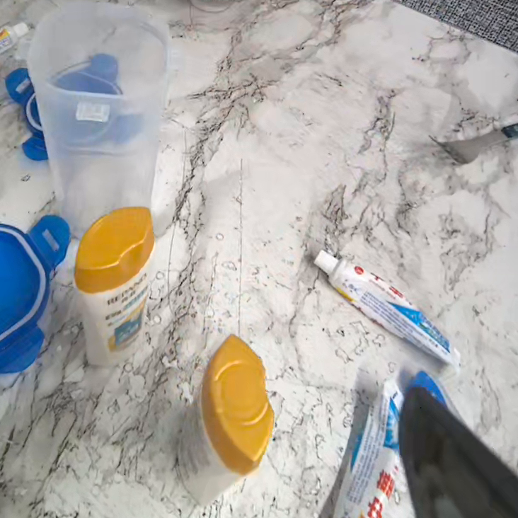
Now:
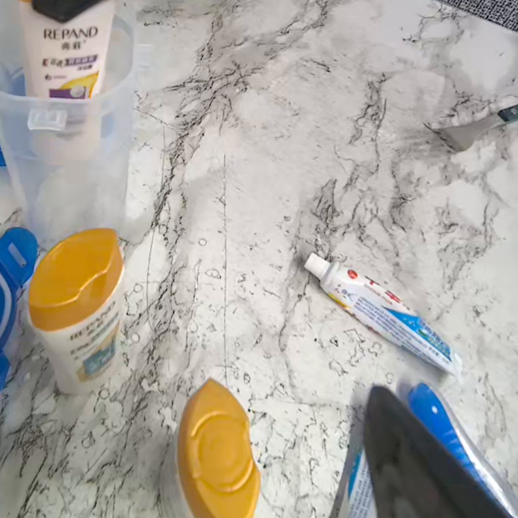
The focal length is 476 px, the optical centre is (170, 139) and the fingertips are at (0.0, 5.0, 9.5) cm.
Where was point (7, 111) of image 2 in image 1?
[55, 103]
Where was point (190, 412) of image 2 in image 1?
[214, 362]
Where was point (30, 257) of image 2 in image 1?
[63, 243]
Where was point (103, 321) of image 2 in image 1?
[135, 291]
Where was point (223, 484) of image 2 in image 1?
[242, 419]
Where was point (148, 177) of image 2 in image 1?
[171, 176]
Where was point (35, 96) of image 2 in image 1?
[81, 91]
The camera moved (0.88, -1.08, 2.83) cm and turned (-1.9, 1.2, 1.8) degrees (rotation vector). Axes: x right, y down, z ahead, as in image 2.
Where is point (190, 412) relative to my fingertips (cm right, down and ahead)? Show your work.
Match in image 1: (214, 362)
Lens distortion: small
Corrected for the turn = (214, 362) rotated by (1.9, -1.2, -1.8) degrees = (210, 341)
Shift in y = 341 - 412 = -71 px
Pixels from centre = 341 - 139 = 202 px
Depth = (focal length * move down - pixels from centre * move ahead) / shift = (476 * (-1.08) - 202 * 2.83) / (-71) = (-514.08 - 571.66) / (-71) = -1085.74 / (-71) = 15.3 cm
Right of the camera ~ 0.7 cm
Down from the camera ~ 8.2 cm
From the fingertips = (right, down, depth) - fingertips = (0.7, 8.2, 15.3) - (0.0, 5.0, 9.5) = (0.7, 3.2, 5.8) cm
Between the fingers? no
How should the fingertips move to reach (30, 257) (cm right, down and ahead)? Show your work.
Match in image 1: (63, 243)
Lens distortion: small
Corrected for the turn = (63, 243) rotated by (1.9, -1.2, -1.8) degrees = (56, 230)
Shift in y = 230 - 257 = -27 px
Pixels from centre = 230 - 139 = 91 px
Depth = (focal length * move down - pixels from centre * move ahead) / shift = (476 * (-1.08) - 91 * 2.83) / (-27) = (-514.08 - 257.53) / (-27) = -771.61 / (-27) = 28.6 cm
Right of the camera ~ -8.4 cm
Down from the camera ~ 6.7 cm
From the fingertips = (right, down, depth) - fingertips = (-8.4, 6.7, 28.6) - (0.0, 5.0, 9.5) = (-8.4, 1.7, 19.1) cm
Between the fingers? no
